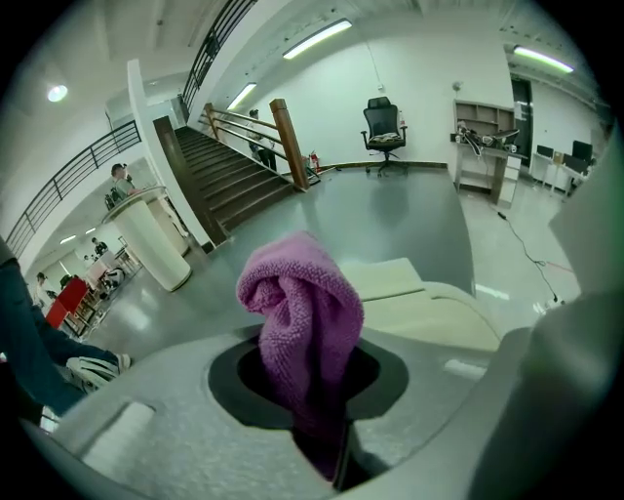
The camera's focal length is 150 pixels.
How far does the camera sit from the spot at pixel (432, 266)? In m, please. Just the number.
0.56

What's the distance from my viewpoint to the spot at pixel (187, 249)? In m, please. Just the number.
1.50

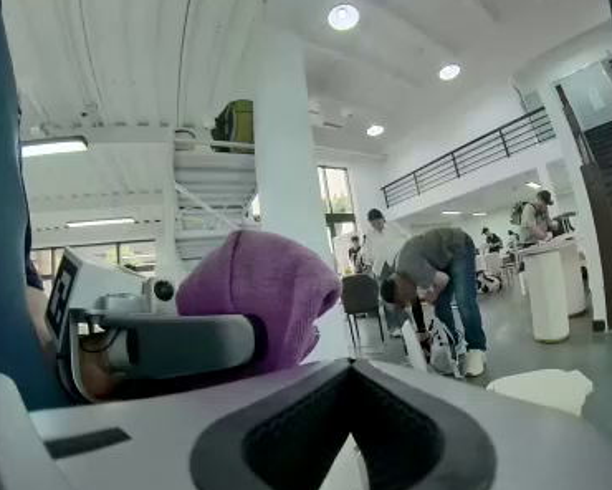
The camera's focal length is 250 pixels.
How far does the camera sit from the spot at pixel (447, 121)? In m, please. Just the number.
5.95

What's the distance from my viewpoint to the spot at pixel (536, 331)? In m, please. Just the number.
1.38

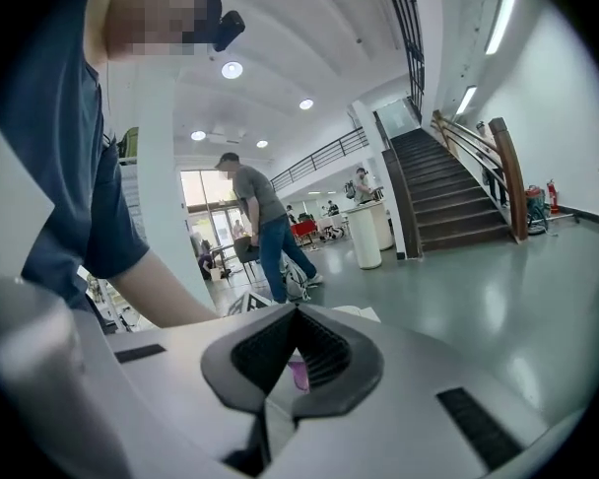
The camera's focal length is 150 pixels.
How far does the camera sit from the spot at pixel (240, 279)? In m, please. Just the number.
2.97

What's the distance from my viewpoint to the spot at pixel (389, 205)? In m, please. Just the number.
1.55

